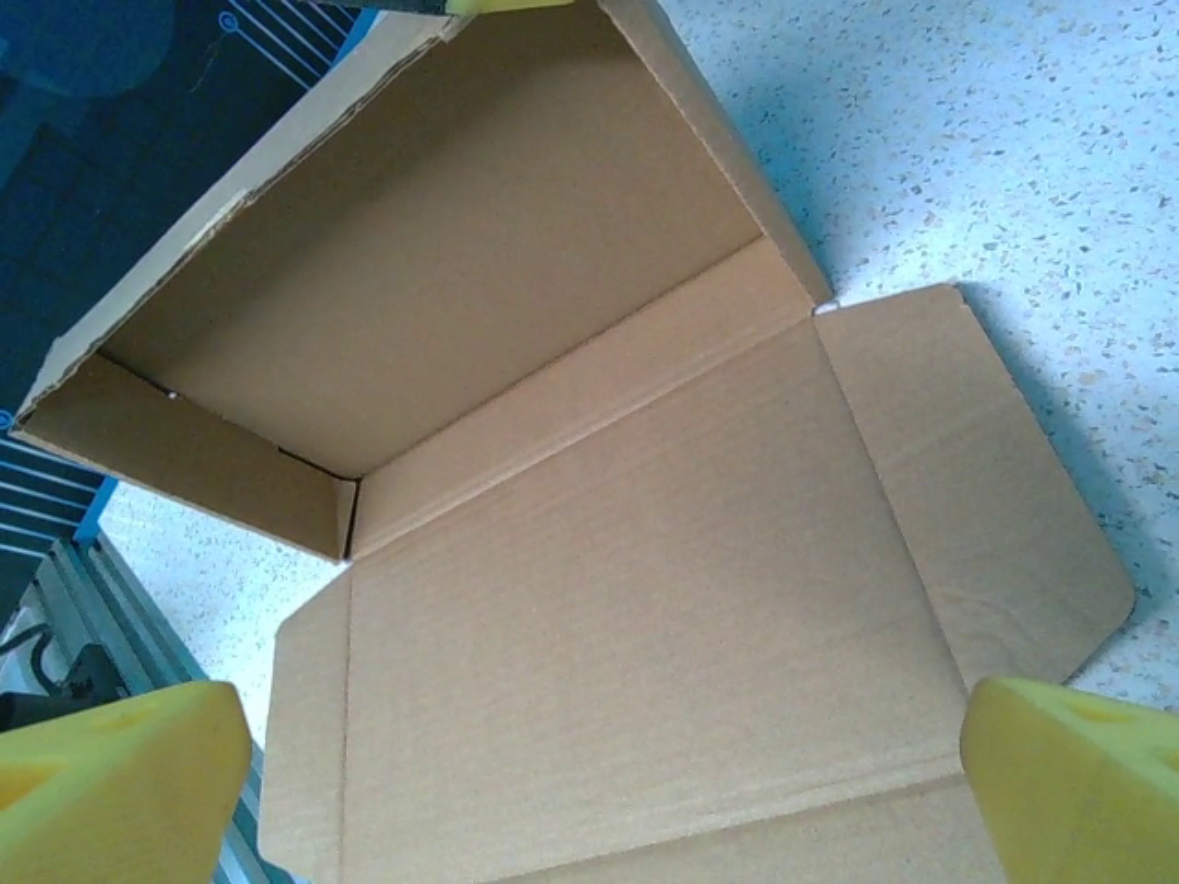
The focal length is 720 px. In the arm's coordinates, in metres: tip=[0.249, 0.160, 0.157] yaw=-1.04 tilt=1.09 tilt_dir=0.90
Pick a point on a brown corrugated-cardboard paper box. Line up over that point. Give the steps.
Brown corrugated-cardboard paper box: at (697, 542)
Where the gripper would land: (906, 786)
Offset right in the image ≈ -0.057 m
Offset up in the image ≈ 0.085 m
Image right, in the arm's axes = (cos(yaw), sin(yaw)) = (cos(-1.04), sin(-1.04)) = (0.506, -0.862)
Image up, in the arm's axes = (-sin(yaw), cos(yaw)) = (0.862, 0.506)
Move = offset right * image right + offset up * image up = -0.057 * (0.506, -0.862) + 0.085 * (0.862, 0.506) = (0.044, 0.092) m
Target = tip + move = (0.249, 0.160) + (0.044, 0.092) = (0.293, 0.252) m
Length of the move = sqrt(0.044^2 + 0.092^2) = 0.102 m
Lined up to begin with (within 0.02 m)? 0.102 >= 0.02, so no
